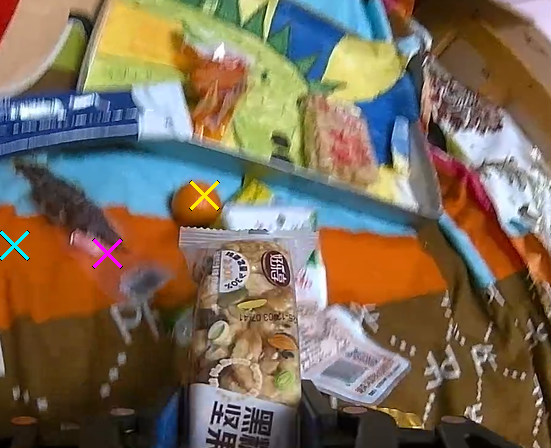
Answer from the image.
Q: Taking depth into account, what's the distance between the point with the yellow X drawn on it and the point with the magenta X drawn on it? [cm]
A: roughly 8.6 cm
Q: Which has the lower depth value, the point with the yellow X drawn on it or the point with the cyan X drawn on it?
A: the point with the cyan X drawn on it
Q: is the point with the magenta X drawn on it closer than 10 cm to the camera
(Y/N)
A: N
